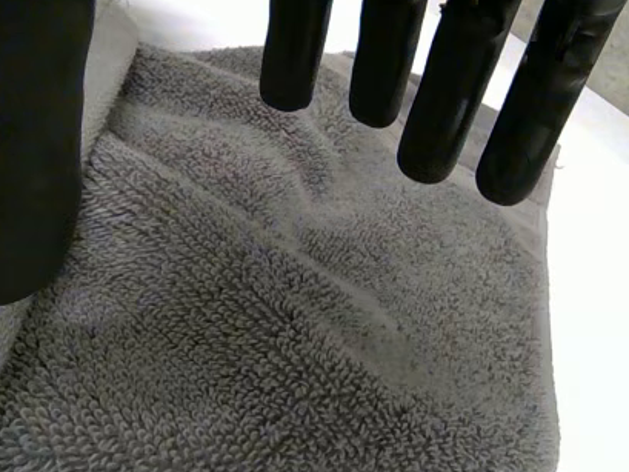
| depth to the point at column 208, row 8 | 43 cm |
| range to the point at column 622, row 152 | 54 cm |
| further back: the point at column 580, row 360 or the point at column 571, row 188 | the point at column 571, row 188 |
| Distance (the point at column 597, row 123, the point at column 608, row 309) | 33 cm |
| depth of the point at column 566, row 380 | 26 cm |
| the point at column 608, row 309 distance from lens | 31 cm |
